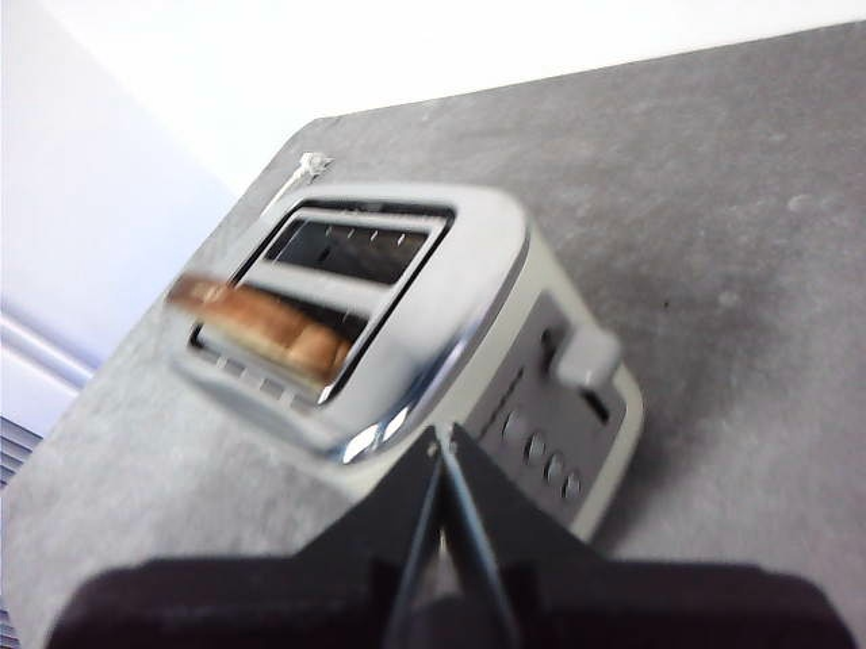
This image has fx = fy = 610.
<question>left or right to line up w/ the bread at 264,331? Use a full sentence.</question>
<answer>In this image, the bread at 264,331 sits on the gripper's left.</answer>
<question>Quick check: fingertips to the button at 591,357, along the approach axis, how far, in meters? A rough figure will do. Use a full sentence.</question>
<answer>The forward offset of the button at 591,357 from the gripper's fingertips along the tool axis is 0.13 meters.</answer>
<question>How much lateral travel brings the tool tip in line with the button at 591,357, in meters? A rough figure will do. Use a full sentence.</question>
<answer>I need to move sideways to line up with the button at 591,357, and the move is 0.06 meters right.</answer>
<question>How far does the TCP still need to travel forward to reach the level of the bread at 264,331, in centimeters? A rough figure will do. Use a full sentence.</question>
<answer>Looking down the gripper's axis, the fingertips are behind the bread at 264,331 by 16 centimeters.</answer>
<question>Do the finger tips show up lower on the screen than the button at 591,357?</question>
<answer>Yes.</answer>
